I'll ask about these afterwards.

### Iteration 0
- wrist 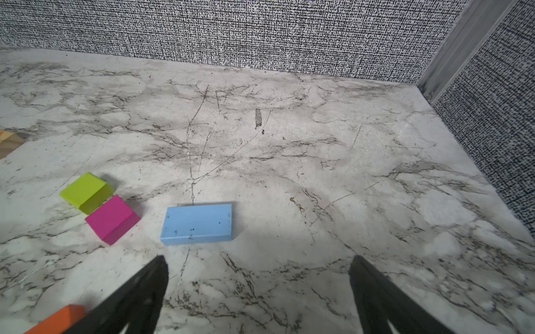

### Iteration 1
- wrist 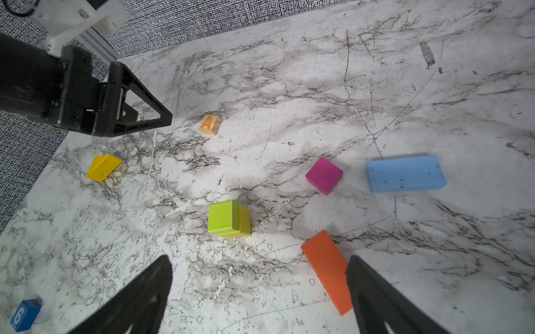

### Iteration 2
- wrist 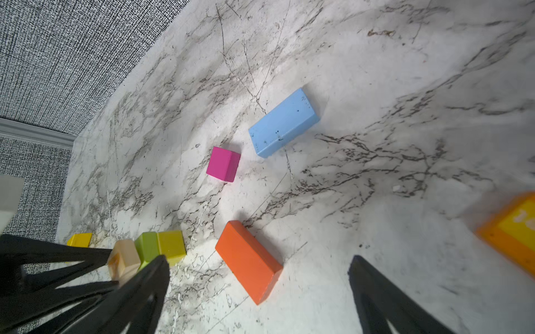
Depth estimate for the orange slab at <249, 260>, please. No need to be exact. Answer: 15cm
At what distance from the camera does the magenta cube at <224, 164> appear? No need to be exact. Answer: 19cm
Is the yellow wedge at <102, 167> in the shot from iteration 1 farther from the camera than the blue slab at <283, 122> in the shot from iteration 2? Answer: yes

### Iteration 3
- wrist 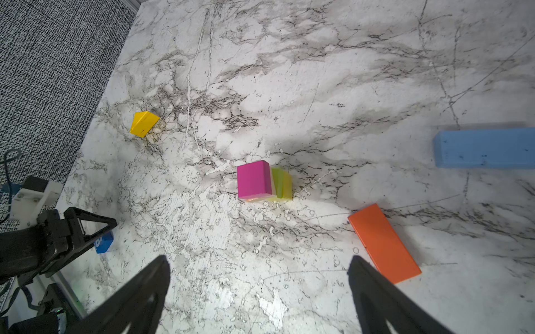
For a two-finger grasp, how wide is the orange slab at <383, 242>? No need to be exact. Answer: 3cm
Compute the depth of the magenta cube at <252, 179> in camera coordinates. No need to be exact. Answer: 17cm
